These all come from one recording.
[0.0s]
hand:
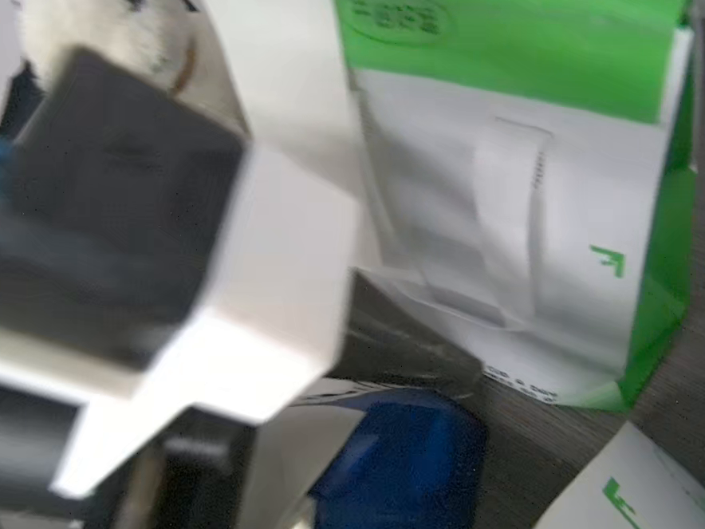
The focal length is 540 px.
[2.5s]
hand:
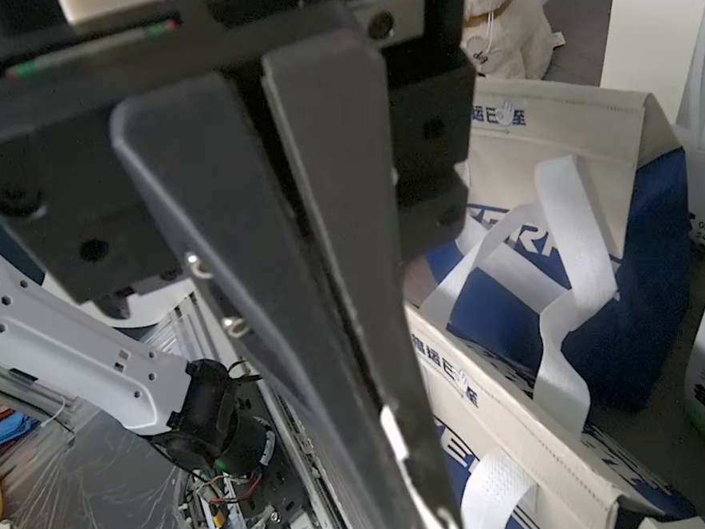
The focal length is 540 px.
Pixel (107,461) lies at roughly 73.7 cm from the camera.
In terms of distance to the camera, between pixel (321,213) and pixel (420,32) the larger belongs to pixel (420,32).
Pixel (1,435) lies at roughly 86.5 cm from the camera.
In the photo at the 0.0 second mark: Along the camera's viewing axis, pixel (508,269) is 22.4 cm out.
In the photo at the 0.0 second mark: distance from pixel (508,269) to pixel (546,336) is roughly 4.9 cm
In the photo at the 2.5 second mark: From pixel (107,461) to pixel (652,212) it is 71.9 cm.
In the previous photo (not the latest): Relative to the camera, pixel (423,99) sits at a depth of 20.6 cm.
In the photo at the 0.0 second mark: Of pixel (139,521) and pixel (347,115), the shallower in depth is pixel (139,521).
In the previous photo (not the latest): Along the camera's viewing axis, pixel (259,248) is 7.1 cm out.
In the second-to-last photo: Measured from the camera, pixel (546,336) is 25.0 cm away.
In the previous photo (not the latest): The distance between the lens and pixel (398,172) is 23.6 cm.
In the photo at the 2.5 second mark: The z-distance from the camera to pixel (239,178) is 9.3 cm.
